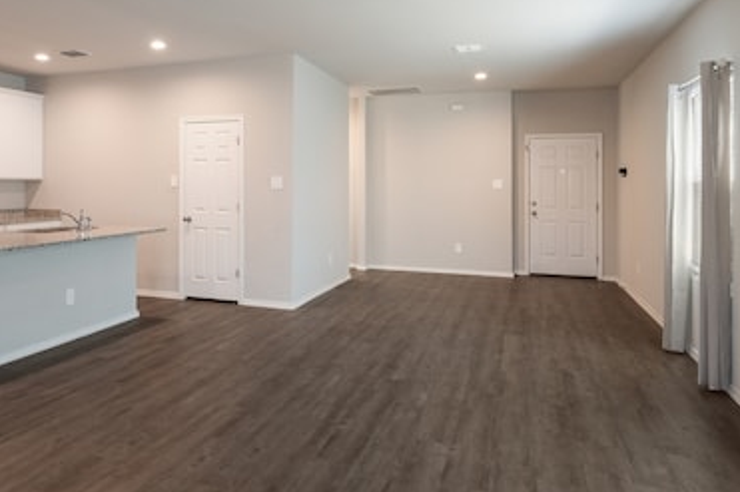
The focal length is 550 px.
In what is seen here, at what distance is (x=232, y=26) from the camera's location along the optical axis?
466 centimetres

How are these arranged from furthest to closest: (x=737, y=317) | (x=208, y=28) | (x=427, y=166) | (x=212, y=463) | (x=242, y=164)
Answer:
(x=427, y=166) → (x=242, y=164) → (x=208, y=28) → (x=737, y=317) → (x=212, y=463)

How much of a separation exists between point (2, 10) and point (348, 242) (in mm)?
5172

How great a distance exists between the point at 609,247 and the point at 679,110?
3770mm

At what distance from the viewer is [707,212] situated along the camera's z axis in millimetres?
3979

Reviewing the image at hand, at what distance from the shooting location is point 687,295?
16.2ft

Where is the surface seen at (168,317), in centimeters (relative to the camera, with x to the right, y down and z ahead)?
(-208, 71, 553)

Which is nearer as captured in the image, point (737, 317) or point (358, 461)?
point (358, 461)

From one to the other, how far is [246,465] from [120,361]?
6.31 feet

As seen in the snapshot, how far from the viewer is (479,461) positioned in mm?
2970

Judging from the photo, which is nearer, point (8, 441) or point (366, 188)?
point (8, 441)

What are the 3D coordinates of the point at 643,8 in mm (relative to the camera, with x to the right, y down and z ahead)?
(2175, -1933, 4490)

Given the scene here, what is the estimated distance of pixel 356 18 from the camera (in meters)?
4.54

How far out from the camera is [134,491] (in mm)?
2508

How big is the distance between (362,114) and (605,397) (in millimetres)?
5989

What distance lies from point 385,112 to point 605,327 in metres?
4.70

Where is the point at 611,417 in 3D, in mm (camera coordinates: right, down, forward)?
(1418, 1001, 3597)

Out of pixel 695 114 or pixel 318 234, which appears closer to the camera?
pixel 695 114

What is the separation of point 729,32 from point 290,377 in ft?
12.5

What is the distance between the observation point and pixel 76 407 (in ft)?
10.9

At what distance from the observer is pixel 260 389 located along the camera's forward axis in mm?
3778

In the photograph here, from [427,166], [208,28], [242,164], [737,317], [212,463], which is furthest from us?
[427,166]

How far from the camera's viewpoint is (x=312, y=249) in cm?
660
